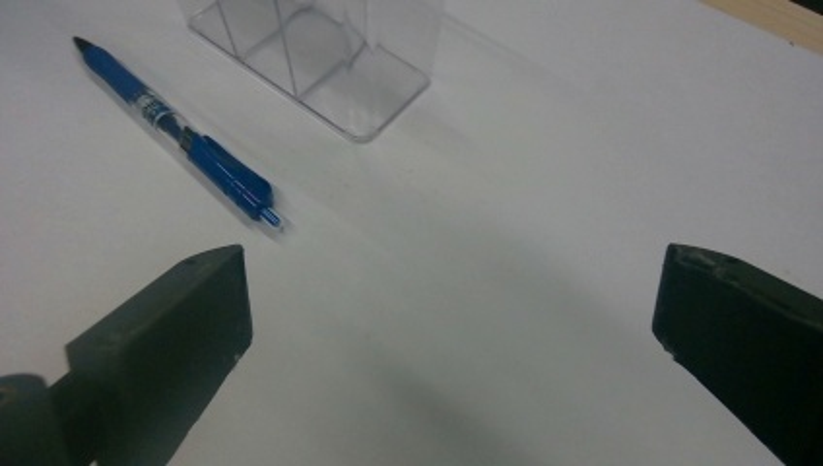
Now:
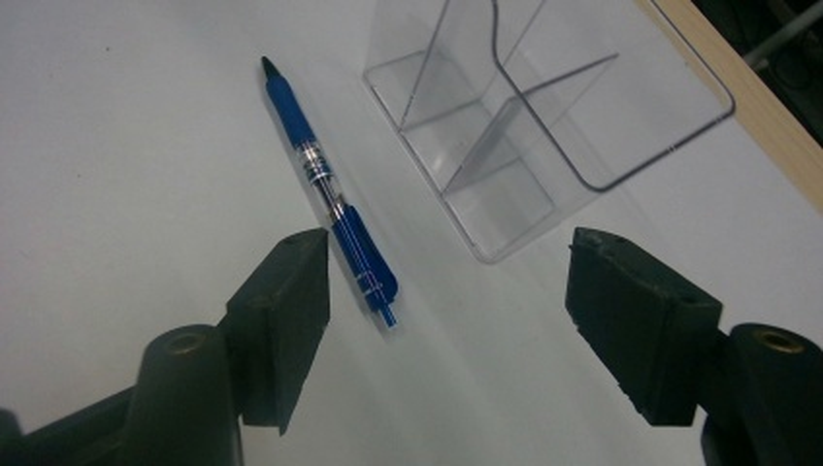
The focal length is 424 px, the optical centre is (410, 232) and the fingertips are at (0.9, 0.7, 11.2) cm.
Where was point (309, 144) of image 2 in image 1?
[141, 93]
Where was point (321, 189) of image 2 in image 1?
[165, 128]
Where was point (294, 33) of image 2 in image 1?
[104, 11]
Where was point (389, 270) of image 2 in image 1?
[256, 175]
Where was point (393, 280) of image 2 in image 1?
[263, 182]
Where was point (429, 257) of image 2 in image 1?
[302, 155]
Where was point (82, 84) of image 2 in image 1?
out of view
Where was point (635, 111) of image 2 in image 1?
out of view
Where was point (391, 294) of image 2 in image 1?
[264, 194]
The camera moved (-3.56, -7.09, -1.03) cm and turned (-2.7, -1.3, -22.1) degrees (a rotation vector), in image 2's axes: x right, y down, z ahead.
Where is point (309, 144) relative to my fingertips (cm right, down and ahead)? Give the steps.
Match in image 1: (141, 93)
Lens distortion: small
Corrected for the turn = (141, 93) rotated by (2.7, 1.3, 22.1) degrees = (224, -18)
Disparity in y = -18 - 144 = -162 px
Pixels from centre = -18 - 232 = -250 px
Depth = (focal length * move down - pixels from centre * move ahead) / disparity = (424 * (-7.09) - (-250) * (-1.03)) / (-162) = (-3006.16 - 257.5) / (-162) = -3263.66 / (-162) = 20.1 cm
Right of the camera = (x - centre x) * depth / focal length = (309 - 410) * 20.1 / 424 = -4.8 cm
Down from the camera = (y - centre y) * depth / focal length = (144 - 232) * 20.1 / 424 = -4.2 cm
From the fingertips = (right, down, depth) - fingertips = (-4.8, -4.2, 20.1) - (0.9, 0.7, 11.2) = (-5.7, -4.9, 8.9) cm
Would closing now pinch that exact spot? no
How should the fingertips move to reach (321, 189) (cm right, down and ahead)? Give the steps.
Match in image 1: (165, 128)
Lens distortion: small
Corrected for the turn = (165, 128) rotated by (2.7, 1.3, 22.1) degrees = (234, 25)
Disparity in y = 25 - 189 = -164 px
Pixels from centre = 25 - 232 = -207 px
Depth = (focal length * move down - pixels from centre * move ahead) / disparity = (424 * (-7.09) - (-207) * (-1.03)) / (-164) = (-3006.16 - 213.21) / (-164) = -3219.37 / (-164) = 19.6 cm
Right of the camera = (x - centre x) * depth / focal length = (321 - 410) * 19.6 / 424 = -4.1 cm
Down from the camera = (y - centre y) * depth / focal length = (189 - 232) * 19.6 / 424 = -2.0 cm
From the fingertips = (right, down, depth) - fingertips = (-4.1, -2.0, 19.6) - (0.9, 0.7, 11.2) = (-5.0, -2.7, 8.4) cm
Would closing now pinch that exact spot? no
